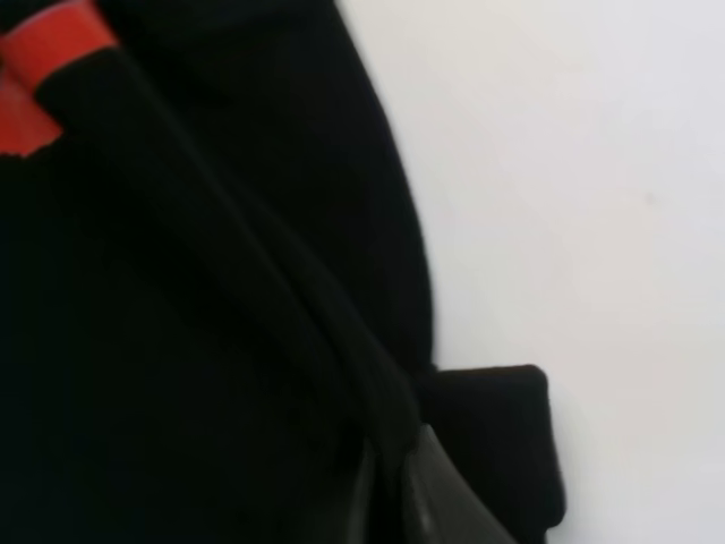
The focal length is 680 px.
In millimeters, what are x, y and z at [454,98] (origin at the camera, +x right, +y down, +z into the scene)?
(25, -48, 183)

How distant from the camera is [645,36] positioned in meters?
0.193

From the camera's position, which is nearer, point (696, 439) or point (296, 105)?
point (296, 105)

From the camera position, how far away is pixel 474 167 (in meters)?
0.185

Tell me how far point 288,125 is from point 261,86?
0.011 metres

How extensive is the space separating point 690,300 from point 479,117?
83mm

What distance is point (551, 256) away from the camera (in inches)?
7.50

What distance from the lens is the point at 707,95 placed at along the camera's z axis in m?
0.199

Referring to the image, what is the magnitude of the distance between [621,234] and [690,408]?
0.184 ft

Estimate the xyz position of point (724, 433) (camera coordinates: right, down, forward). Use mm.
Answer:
(108, 46, 205)

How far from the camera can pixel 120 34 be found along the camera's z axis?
16.3 centimetres

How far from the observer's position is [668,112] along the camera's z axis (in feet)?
0.644

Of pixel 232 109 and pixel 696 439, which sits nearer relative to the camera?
pixel 232 109

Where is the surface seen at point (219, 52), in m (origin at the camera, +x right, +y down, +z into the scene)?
(-0.035, -0.055, 0.168)

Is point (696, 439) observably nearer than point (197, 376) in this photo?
No

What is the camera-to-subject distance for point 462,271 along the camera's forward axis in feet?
0.608

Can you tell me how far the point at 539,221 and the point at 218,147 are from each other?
0.089 metres

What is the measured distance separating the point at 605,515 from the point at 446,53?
0.137m

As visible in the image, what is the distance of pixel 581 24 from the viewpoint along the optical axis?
0.189 meters

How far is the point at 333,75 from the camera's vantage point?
0.174 metres

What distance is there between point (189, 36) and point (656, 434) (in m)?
0.167
